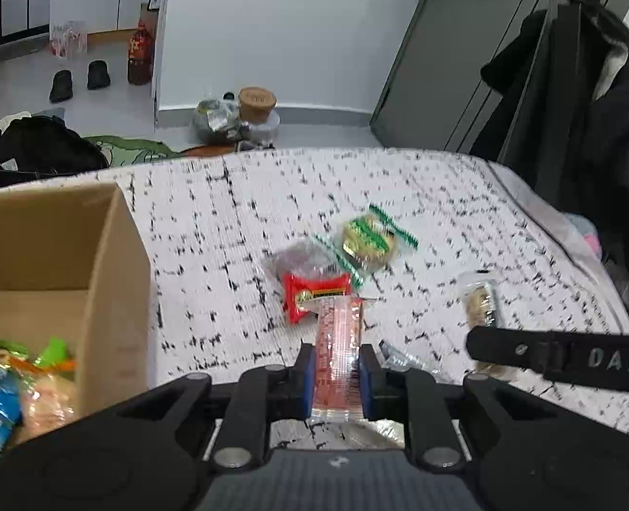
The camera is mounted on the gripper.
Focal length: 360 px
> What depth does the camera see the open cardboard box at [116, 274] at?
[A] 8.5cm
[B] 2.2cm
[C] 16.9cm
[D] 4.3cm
[C] 16.9cm
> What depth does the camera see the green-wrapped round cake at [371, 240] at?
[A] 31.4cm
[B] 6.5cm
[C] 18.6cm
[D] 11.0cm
[A] 31.4cm
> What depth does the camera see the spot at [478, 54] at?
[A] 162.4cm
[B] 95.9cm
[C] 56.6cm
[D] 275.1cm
[B] 95.9cm
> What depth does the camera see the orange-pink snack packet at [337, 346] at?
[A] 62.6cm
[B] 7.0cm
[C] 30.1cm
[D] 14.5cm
[D] 14.5cm
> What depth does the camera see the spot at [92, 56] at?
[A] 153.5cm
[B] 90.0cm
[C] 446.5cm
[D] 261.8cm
[A] 153.5cm
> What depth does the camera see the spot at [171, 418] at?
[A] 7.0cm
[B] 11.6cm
[A] 7.0cm
